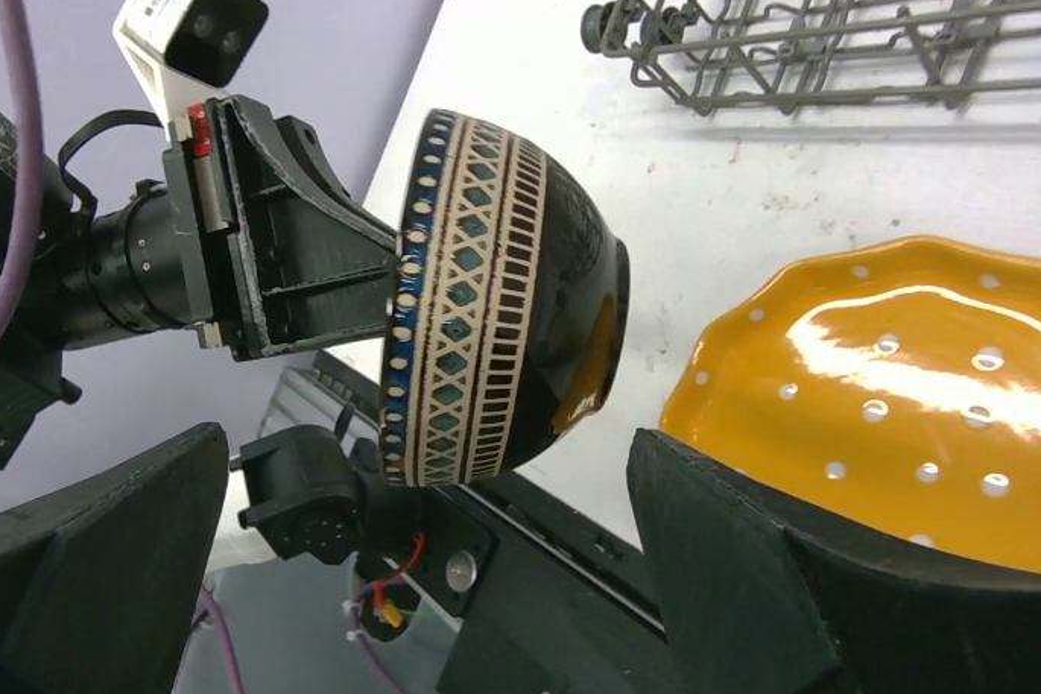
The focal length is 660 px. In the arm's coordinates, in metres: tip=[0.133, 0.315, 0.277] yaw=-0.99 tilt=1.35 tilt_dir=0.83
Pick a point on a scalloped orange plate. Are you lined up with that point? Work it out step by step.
Scalloped orange plate: at (886, 384)
Spot straight below the gripper: (465, 446)
Gap right in the picture ≈ 0.044 m
Gap up in the picture ≈ 0.055 m
Picture right, in the arm's axes = (cos(yaw), sin(yaw)) = (cos(-0.99), sin(-0.99)) = (0.549, -0.836)
Picture up, in the arm's axes = (-sin(yaw), cos(yaw)) = (0.836, 0.549)
Move = gap right × picture right + gap up × picture up = 0.044 × (0.549, -0.836) + 0.055 × (0.836, 0.549) = (0.070, -0.007) m
Target = tip + move = (0.133, 0.315) + (0.070, -0.007) = (0.203, 0.308) m
Distance to move = √(0.070² + (-0.007)²) = 0.070 m
Lined up (within 0.02 m)? 0.070 ≥ 0.02, so no
